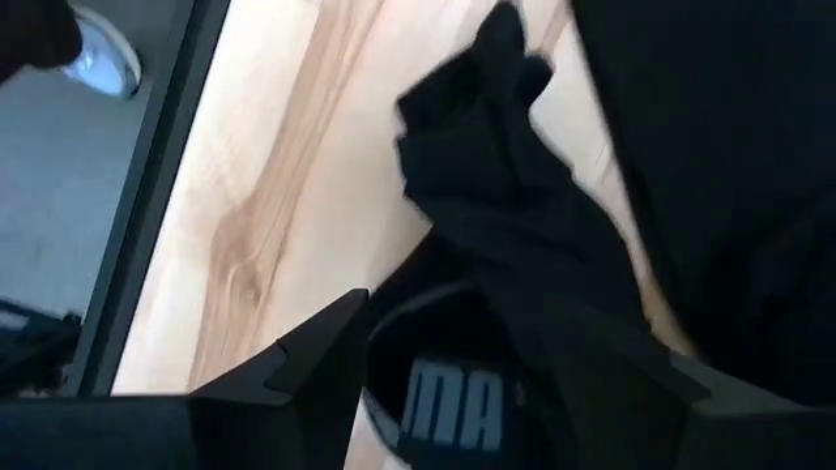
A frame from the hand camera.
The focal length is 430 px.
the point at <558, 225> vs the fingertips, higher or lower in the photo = higher
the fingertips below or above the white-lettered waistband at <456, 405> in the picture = above
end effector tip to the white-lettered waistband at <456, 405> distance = 51 mm
